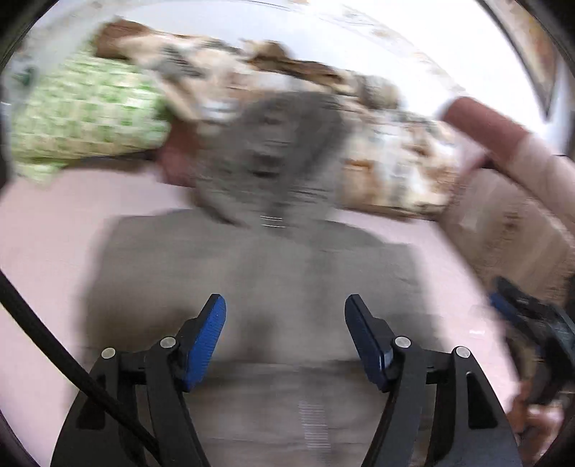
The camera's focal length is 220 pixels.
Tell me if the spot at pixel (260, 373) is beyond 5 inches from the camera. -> yes
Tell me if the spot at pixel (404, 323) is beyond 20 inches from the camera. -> no
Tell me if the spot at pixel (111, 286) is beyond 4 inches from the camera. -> yes
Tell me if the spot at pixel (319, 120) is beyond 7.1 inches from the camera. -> yes
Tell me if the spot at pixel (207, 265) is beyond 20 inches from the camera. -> no
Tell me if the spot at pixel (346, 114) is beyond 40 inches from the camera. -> no
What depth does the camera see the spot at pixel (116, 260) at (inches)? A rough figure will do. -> approximately 9 inches
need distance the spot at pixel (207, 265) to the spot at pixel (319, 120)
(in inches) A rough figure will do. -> approximately 12 inches
